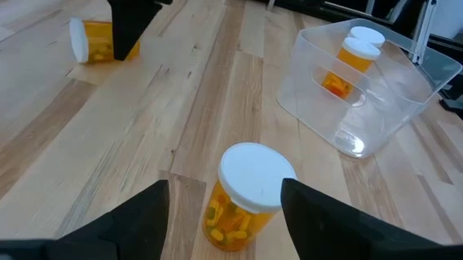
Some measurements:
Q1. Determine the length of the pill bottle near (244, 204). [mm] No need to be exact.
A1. 78

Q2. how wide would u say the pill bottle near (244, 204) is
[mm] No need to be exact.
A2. 38

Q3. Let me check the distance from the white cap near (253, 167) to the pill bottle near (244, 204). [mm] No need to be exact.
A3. 24

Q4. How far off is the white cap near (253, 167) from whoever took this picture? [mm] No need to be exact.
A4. 156

